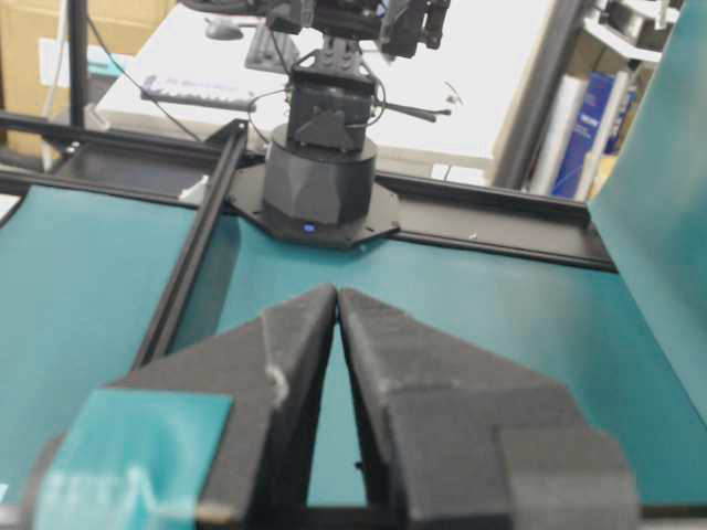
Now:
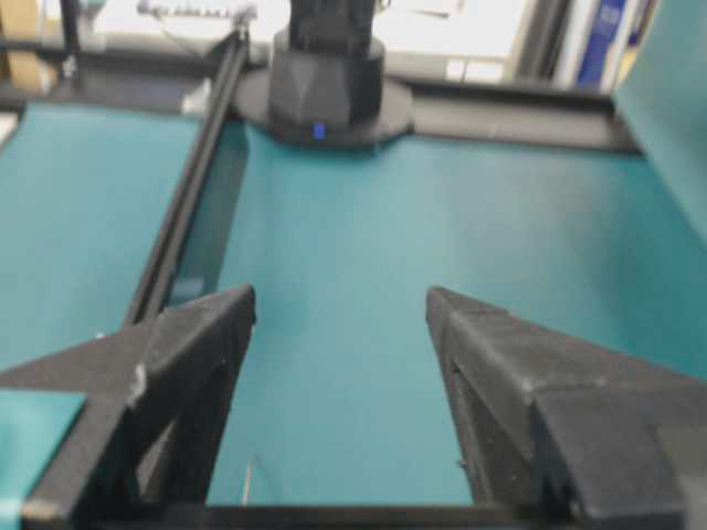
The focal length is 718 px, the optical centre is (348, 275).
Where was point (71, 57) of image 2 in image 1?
[75, 138]
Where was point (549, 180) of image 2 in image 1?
[525, 289]
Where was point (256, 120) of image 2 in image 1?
[250, 212]
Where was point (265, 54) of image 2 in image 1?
[263, 145]
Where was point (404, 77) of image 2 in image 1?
[392, 179]
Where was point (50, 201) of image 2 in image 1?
[45, 281]
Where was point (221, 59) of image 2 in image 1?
[221, 148]
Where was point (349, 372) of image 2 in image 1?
[325, 473]
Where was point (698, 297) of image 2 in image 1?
[661, 415]
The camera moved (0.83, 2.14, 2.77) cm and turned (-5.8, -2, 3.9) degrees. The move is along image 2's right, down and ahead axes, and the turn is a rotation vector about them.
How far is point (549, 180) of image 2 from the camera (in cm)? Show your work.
Match in image 1: (525, 289)
Lens distortion: small
With the camera's turn undone = (525, 289) rotated by (5.8, 2, -3.9) degrees = (551, 203)
Parallax in y = 203 - 180 = 23 px
Pixels from centre = 203 - 275 = -72 px
Depth = (focal length * move down - pixels from centre * move ahead) / parallax = (718 * 2.14 - (-72) * 2.77) / 23 = (1536.52 - (-199.44)) / 23 = 1735.96 / 23 = 75.5 cm
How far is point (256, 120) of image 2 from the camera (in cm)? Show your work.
Match in image 1: (250, 212)
Lens distortion: small
With the camera's turn undone = (250, 212) rotated by (5.8, 2, -3.9) degrees = (268, 144)
Parallax in y = 144 - 120 = 24 px
Pixels from centre = 144 - 275 = -131 px
Depth = (focal length * move down - pixels from centre * move ahead) / parallax = (718 * 2.14 - (-131) * 2.77) / 24 = (1536.52 - (-362.87)) / 24 = 1899.39 / 24 = 79.1 cm
